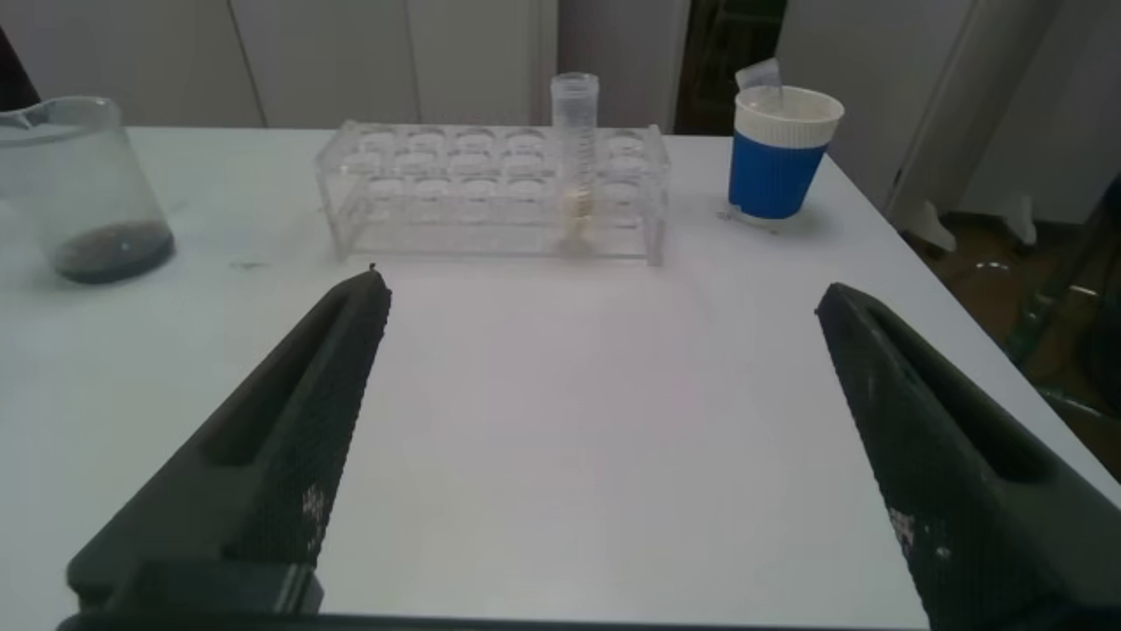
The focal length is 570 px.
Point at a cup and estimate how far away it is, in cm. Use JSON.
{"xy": [789, 116], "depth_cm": 43.4}
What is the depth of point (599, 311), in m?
0.373
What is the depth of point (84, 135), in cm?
33.6
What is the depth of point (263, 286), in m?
0.390
